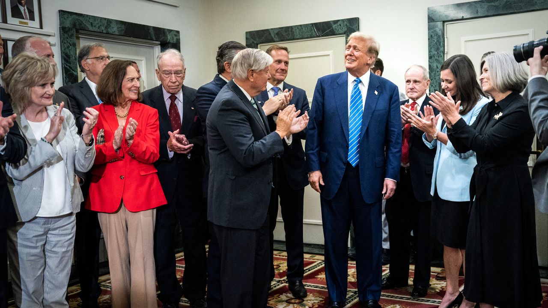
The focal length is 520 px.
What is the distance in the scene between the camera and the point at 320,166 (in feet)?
10.9

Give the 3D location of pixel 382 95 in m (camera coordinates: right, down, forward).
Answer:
(0.69, -0.37, 3.28)

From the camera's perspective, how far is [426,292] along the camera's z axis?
3.63 metres

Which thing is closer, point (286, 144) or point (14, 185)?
point (14, 185)

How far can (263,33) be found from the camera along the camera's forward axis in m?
5.39

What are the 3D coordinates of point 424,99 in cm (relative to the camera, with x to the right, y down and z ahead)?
(112, -41, 386)

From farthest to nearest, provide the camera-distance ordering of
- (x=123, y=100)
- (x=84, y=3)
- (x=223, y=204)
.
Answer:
(x=84, y=3)
(x=123, y=100)
(x=223, y=204)

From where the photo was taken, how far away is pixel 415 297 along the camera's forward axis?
360 cm

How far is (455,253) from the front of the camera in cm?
316

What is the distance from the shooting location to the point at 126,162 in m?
3.05

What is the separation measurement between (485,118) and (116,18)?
3393 mm

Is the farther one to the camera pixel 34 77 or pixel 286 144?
pixel 286 144

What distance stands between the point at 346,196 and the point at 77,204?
1.60 meters

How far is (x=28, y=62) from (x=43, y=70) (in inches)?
3.5

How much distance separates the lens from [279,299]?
3590 millimetres

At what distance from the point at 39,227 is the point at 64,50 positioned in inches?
79.1

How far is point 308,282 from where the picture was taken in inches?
157

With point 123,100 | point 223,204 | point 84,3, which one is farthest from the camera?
point 84,3

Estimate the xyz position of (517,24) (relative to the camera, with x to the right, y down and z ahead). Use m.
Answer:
(1.99, -1.06, 4.23)

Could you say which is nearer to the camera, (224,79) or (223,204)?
(223,204)

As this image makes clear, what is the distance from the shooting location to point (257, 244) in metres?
2.65

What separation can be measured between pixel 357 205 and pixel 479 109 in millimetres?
953

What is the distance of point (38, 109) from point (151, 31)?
2467mm
